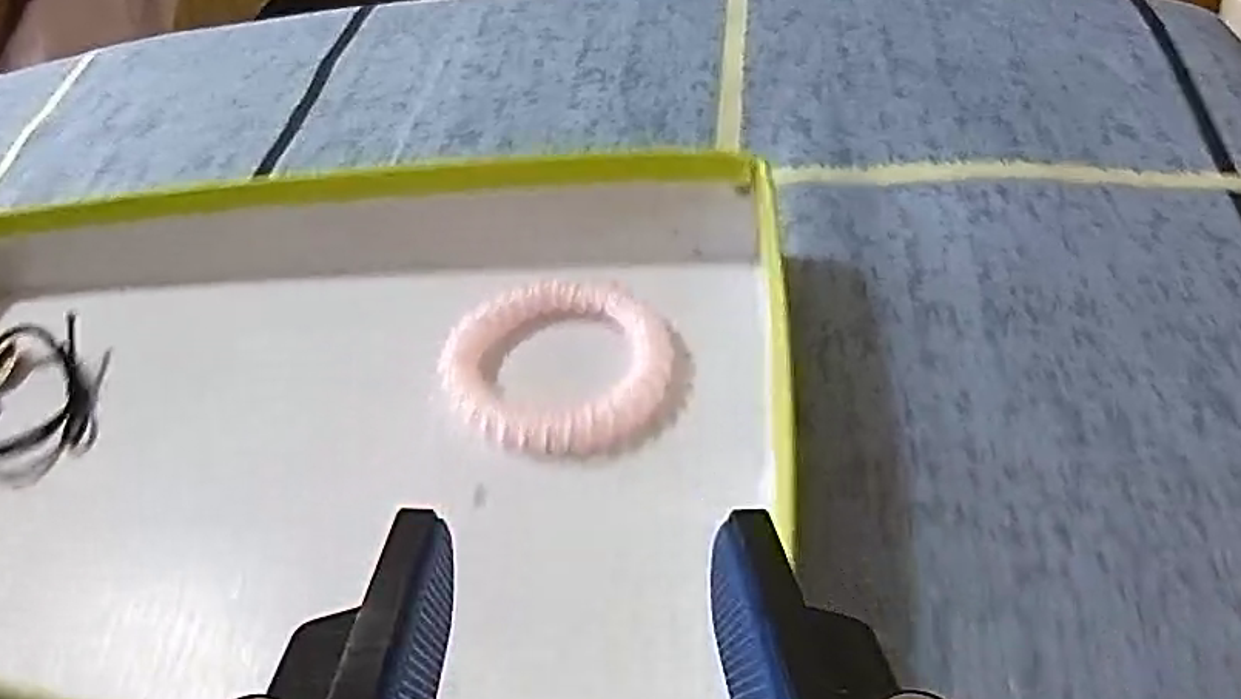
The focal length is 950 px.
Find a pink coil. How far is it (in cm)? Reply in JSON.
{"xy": [602, 425], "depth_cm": 20.8}
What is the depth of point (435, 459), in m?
0.215
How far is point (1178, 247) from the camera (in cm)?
21.8
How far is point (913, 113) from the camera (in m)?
0.273
